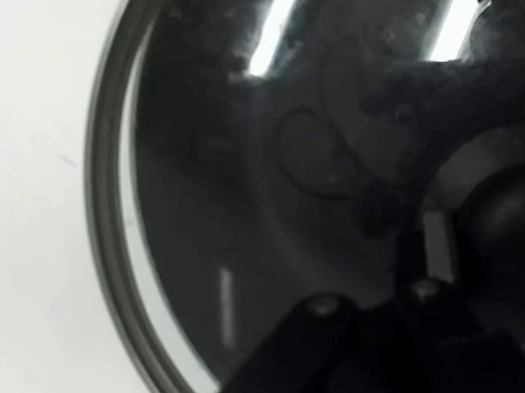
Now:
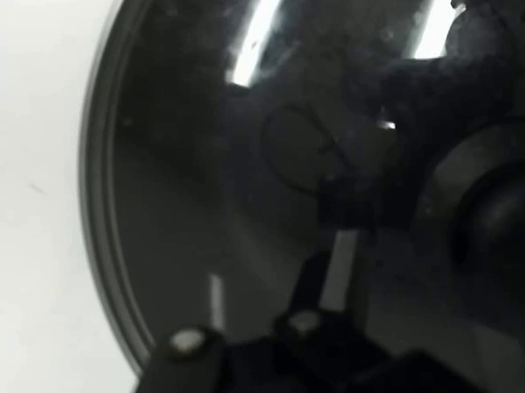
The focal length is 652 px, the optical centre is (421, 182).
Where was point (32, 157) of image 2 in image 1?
[59, 131]
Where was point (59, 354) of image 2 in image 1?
[77, 329]
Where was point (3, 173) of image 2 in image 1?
[31, 146]
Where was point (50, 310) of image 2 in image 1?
[70, 284]
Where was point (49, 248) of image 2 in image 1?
[72, 222]
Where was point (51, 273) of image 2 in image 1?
[73, 247]
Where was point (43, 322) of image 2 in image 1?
[63, 296]
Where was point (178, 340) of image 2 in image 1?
on the gripper
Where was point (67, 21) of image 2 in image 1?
out of view
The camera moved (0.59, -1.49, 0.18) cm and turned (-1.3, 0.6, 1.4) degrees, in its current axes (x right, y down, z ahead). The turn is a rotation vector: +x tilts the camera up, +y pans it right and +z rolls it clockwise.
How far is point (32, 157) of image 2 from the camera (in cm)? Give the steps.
Match in image 1: (59, 131)
Lens distortion: small
Corrected for the turn = (59, 131) rotated by (1.3, -0.6, -1.4) degrees = (48, 125)
Parallax in y = 125 - 157 = -32 px
Pixels from centre = 125 - 182 = -57 px
Depth = (focal length * move down - pixels from centre * move ahead) / parallax = (652 * (-1.49) - (-57) * 0.18) / (-32) = (-971.48 - (-10.26)) / (-32) = -961.22 / (-32) = 30.0 cm
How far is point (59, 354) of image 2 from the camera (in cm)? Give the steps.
Match in image 1: (77, 329)
Lens distortion: small
Corrected for the turn = (77, 329) rotated by (1.3, -0.6, -1.4) degrees = (73, 323)
Parallax in y = 323 - 354 = -31 px
Pixels from centre = 323 - 182 = 141 px
Depth = (focal length * move down - pixels from centre * move ahead) / parallax = (652 * (-1.49) - 141 * 0.18) / (-31) = (-971.48 - 25.38) / (-31) = -996.86 / (-31) = 32.2 cm
